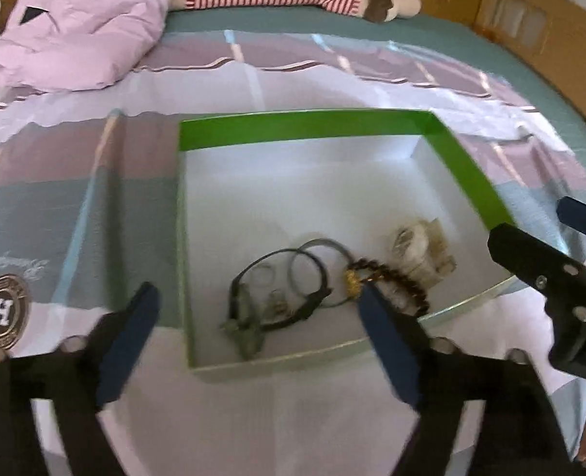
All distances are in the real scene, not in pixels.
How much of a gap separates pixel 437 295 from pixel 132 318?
0.801 feet

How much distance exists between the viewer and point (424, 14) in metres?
0.998

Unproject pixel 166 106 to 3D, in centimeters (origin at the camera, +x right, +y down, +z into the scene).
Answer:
(-16.9, -17.7, 35.0)

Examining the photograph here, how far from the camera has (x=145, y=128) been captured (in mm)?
319

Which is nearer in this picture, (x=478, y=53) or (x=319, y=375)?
(x=319, y=375)

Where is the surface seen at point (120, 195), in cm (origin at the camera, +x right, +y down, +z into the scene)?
(-17.0, -3.9, 25.9)

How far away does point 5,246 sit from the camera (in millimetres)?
201

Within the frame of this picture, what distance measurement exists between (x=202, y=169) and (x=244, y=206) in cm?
5.7

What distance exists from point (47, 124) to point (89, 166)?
160mm

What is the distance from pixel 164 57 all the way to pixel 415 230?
1.670ft

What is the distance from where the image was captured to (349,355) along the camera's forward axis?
0.201 meters

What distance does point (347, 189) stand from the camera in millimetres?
298

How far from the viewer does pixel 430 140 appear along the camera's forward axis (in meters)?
0.300

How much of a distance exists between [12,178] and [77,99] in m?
0.184

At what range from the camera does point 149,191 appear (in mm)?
267

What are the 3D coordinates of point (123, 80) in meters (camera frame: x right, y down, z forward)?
(-0.278, -0.259, 0.384)

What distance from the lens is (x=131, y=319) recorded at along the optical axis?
0.078m

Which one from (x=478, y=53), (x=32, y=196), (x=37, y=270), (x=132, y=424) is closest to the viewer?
(x=132, y=424)

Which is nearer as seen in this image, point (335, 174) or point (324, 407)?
point (324, 407)

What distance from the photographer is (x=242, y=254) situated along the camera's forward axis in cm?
24.4

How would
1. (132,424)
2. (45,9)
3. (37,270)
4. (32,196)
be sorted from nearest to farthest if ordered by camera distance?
1. (132,424)
2. (37,270)
3. (32,196)
4. (45,9)

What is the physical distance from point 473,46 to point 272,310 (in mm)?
1216

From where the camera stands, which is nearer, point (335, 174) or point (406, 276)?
point (406, 276)
